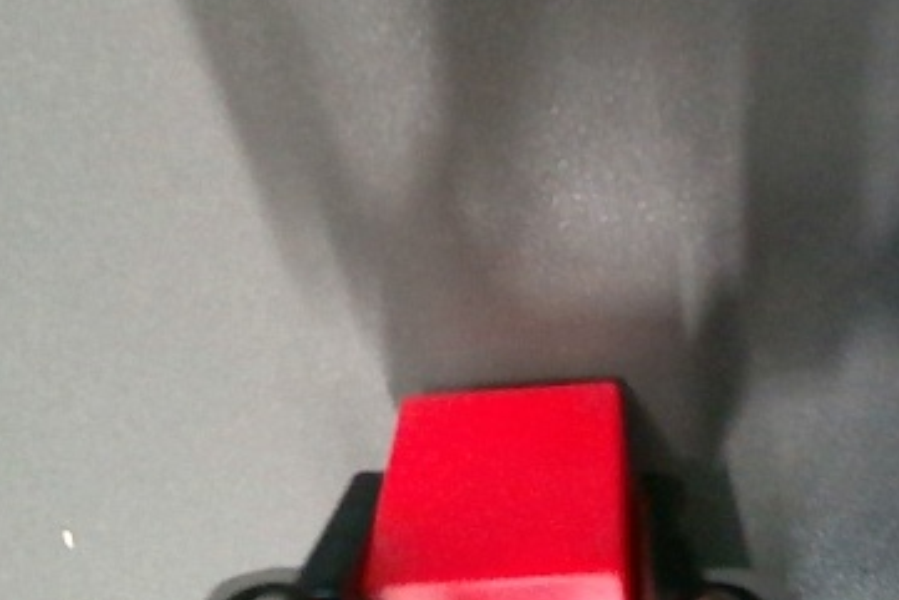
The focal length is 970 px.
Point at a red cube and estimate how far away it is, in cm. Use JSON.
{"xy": [504, 586], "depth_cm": 12.8}
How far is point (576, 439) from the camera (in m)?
0.14
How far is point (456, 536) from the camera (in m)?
0.13
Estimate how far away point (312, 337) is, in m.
0.15
